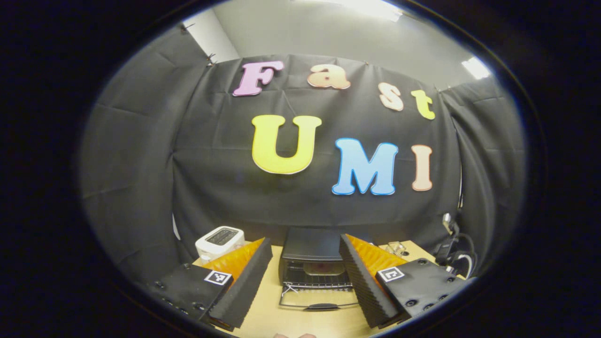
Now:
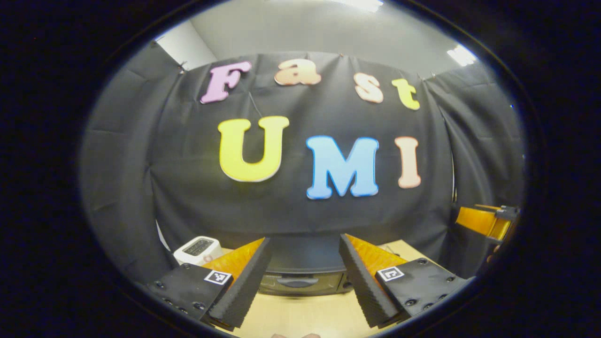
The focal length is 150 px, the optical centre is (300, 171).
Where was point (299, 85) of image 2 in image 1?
[330, 89]
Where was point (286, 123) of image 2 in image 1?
[319, 123]
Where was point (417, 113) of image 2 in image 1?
[432, 123]
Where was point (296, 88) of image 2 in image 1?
[327, 91]
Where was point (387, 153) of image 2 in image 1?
[404, 158]
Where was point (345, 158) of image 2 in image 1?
[369, 160]
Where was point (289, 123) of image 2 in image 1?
[322, 123]
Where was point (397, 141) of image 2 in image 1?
[414, 147]
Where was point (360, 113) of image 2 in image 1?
[383, 119]
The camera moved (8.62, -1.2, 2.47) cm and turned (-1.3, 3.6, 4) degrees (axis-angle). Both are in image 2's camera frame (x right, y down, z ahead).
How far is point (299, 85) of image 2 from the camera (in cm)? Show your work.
Match in image 1: (330, 89)
Lens distortion: too large to triangulate
Depth ≈ 74.5 cm
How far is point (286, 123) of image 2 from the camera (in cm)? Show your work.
Match in image 1: (319, 123)
Lens distortion: too large to triangulate
Depth ≈ 73.3 cm
